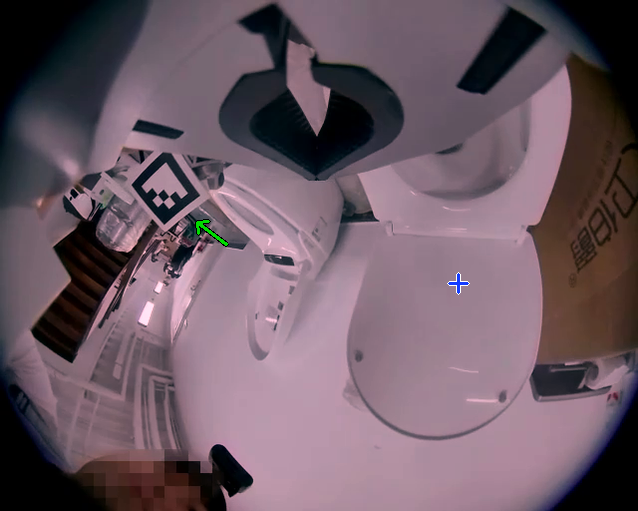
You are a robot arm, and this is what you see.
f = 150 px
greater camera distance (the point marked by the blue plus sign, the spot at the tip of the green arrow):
spot at the tip of the green arrow
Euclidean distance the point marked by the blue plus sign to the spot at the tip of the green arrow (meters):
3.1
